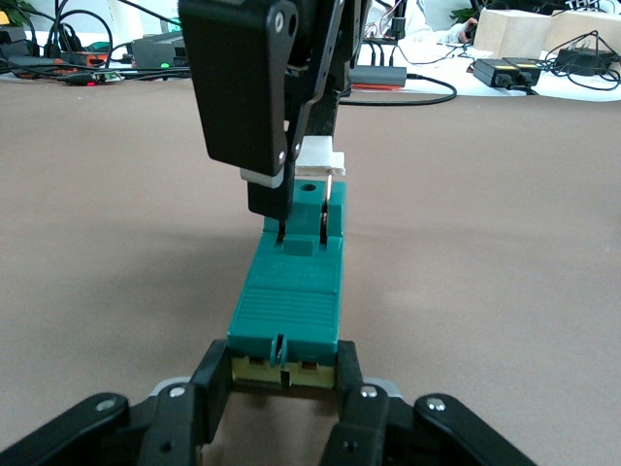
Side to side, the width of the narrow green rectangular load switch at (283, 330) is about 4 cm.
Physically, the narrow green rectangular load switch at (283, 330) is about 9 cm in length.
